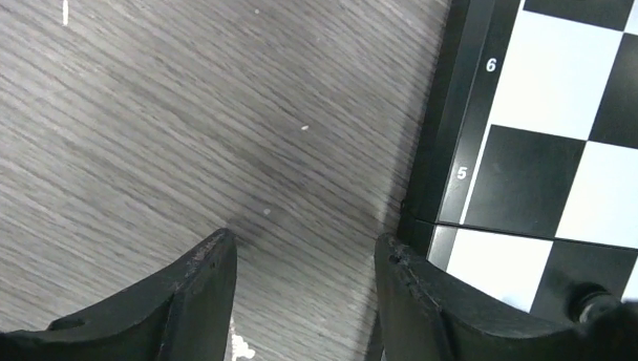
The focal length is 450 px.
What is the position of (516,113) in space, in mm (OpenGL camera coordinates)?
(58, 20, -134)

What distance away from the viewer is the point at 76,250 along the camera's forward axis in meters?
0.145

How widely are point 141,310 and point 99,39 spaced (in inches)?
3.38

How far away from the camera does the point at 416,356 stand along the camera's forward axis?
0.089 m

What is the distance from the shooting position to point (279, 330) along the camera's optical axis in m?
0.162

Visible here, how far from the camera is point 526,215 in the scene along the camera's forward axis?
0.467ft

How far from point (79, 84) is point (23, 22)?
0.070 feet

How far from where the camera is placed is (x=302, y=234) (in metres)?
0.153

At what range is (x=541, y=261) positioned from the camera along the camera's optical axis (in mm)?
147

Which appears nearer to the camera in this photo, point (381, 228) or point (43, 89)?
point (43, 89)

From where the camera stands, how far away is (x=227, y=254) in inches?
5.13

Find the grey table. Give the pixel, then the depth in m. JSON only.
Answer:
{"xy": [76, 124], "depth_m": 0.135}

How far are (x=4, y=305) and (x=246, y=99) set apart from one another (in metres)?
0.107

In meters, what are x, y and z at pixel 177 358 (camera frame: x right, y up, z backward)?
(-0.026, -0.032, -0.081)

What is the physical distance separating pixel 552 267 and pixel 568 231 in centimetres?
1.3

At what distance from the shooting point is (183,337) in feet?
0.276

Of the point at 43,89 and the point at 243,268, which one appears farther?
the point at 243,268
